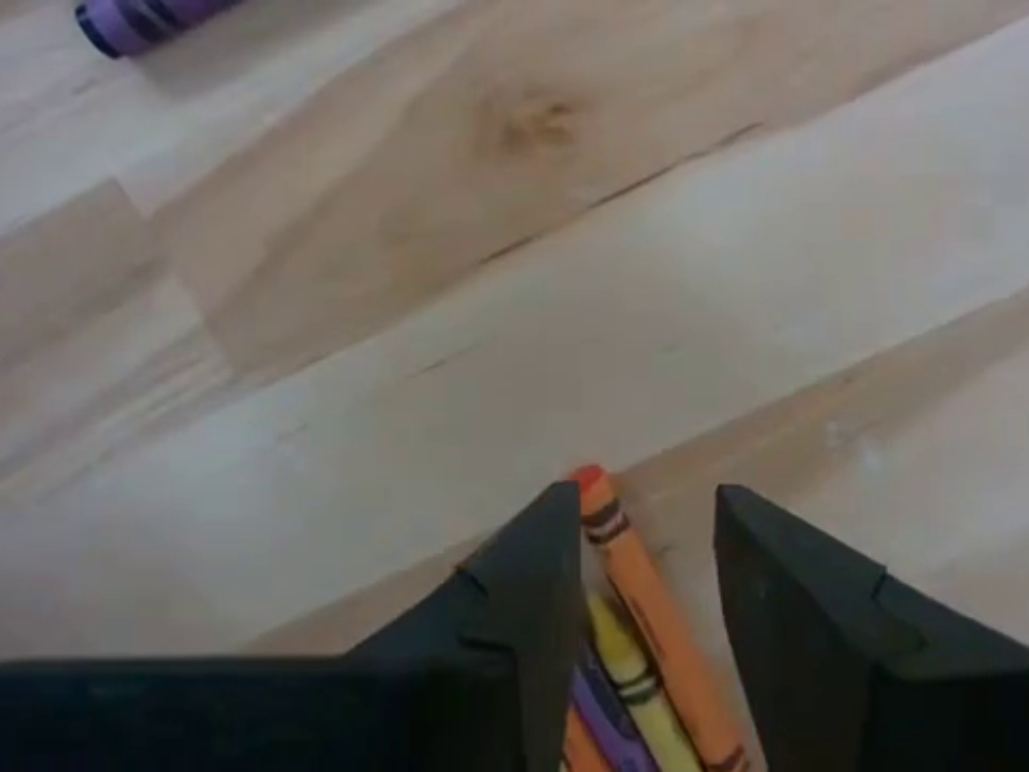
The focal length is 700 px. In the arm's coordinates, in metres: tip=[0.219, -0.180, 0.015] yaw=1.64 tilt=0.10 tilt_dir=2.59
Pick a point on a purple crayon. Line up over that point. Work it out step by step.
Purple crayon: at (116, 33)
Spot straight below the gripper: (634, 460)
Offset right in the picture ~ -0.082 m
Offset up in the picture ~ 0.074 m
Picture right, in the arm's axes = (cos(yaw), sin(yaw)) = (cos(1.64), sin(1.64)) = (-0.069, 0.998)
Picture up, in the arm's axes = (-sin(yaw), cos(yaw)) = (-0.998, -0.069)
Move = offset right * picture right + offset up * picture up = -0.082 * (-0.069, 0.998) + 0.074 * (-0.998, -0.069) = (-0.068, -0.087) m
Target = tip + move = (0.219, -0.180) + (-0.068, -0.087) = (0.151, -0.267) m
Length of the move = sqrt((-0.068)**2 + (-0.087)**2) = 0.110 m
Lined up before moving (within 0.02 m)? 0.110 >= 0.02, so no
